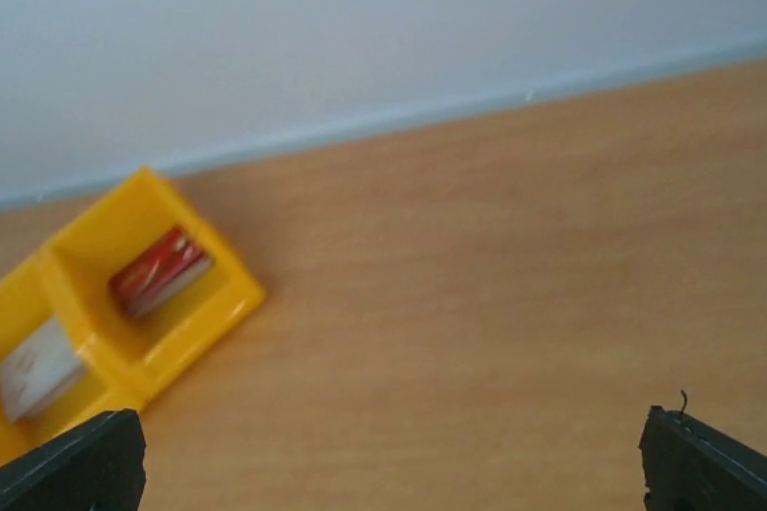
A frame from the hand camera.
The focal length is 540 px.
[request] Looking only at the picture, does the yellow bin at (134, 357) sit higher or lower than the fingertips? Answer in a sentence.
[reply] In the picture, the yellow bin at (134, 357) appears higher than the fingertips.
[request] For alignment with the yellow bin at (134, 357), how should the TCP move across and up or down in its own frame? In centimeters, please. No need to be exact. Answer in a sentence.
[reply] Shift 20 centimeters to the left and 19 centimeters down.
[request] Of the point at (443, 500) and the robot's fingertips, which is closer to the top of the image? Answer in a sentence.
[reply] The robot's fingertips are closer to the top edge than the point at (443, 500).
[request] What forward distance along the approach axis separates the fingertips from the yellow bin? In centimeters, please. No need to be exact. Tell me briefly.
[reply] Roughly 27 centimeters.
